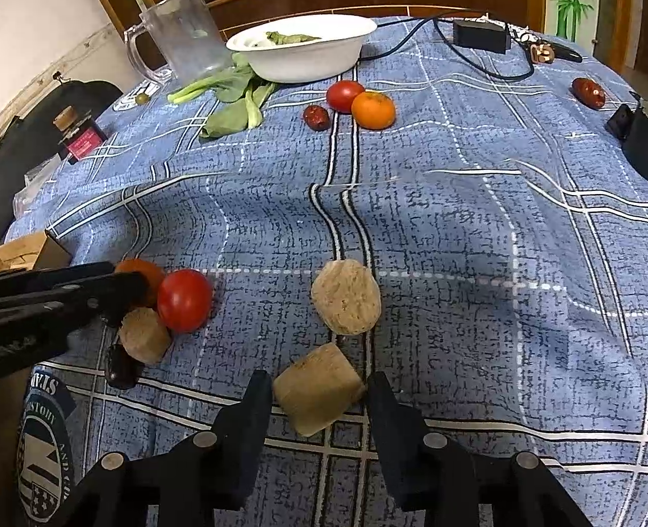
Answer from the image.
Operator: In this image, is point (225, 297) over 0.079 m away from the camera?
a) No
b) Yes
Robot: b
Operator: Point (182, 273) is less than 0.23 m from camera, true?
a) Yes
b) No
Robot: a
Operator: I'd like the distance from the camera to point (185, 467).
a) 0.058 m
b) 0.037 m
Robot: a
